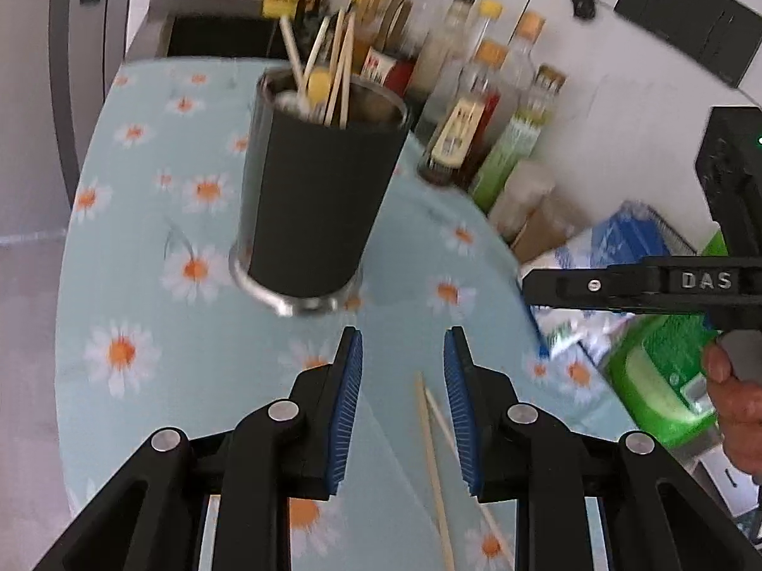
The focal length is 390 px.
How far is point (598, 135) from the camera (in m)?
0.410
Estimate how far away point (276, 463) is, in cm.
6.4
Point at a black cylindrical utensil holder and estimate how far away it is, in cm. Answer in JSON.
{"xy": [313, 181], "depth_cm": 22.6}
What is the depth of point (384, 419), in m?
0.261
